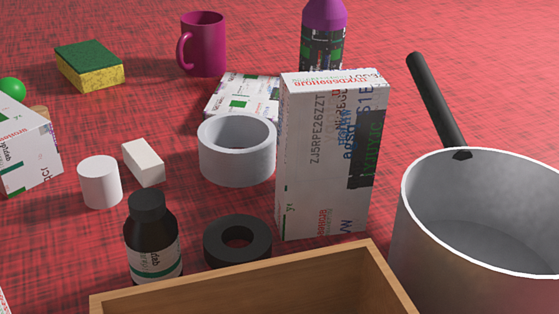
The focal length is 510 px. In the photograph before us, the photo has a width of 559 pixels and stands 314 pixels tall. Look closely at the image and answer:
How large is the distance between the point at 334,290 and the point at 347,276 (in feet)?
0.057

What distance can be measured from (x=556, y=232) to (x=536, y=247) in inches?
1.28

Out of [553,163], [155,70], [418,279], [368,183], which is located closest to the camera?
[418,279]

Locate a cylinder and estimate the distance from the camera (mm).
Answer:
(100,182), 529 mm

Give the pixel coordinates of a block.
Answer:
(143, 162)

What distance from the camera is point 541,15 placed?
3.715ft

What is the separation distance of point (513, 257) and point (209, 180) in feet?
1.103

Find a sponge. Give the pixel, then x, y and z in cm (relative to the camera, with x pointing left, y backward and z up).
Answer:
[89,65], at (28.1, -75.3, 13.5)

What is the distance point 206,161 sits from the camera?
584 mm

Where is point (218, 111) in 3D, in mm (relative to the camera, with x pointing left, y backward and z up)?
(82, -675, 60)

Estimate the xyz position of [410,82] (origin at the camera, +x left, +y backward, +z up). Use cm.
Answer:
(-21.3, -83.0, 12.2)

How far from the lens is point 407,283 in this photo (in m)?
0.441

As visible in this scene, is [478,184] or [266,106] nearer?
[478,184]

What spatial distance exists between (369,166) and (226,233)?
15.6 cm

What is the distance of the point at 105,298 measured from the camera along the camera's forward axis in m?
0.356

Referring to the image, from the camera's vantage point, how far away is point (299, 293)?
0.415 m

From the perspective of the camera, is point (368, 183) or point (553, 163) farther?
point (553, 163)

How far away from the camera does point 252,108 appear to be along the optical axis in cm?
68.6

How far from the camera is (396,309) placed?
371 mm

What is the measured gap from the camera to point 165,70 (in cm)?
83.5
